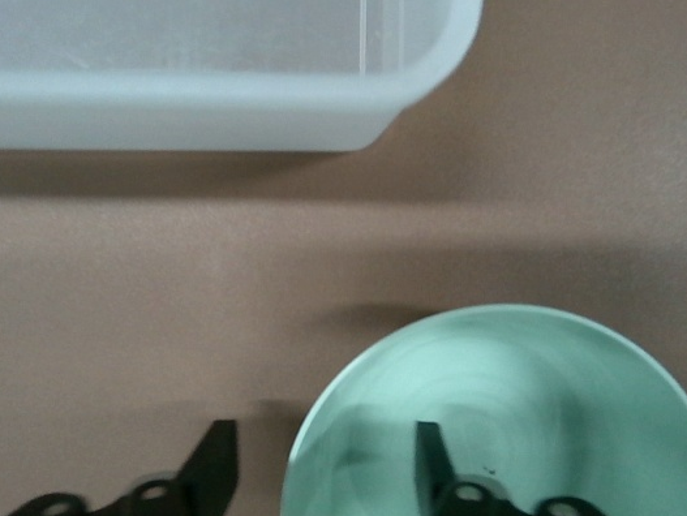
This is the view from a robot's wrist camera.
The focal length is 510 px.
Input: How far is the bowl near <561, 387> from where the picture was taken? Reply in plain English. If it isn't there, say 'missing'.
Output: 17.0 centimetres.
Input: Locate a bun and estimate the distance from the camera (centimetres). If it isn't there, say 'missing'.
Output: missing
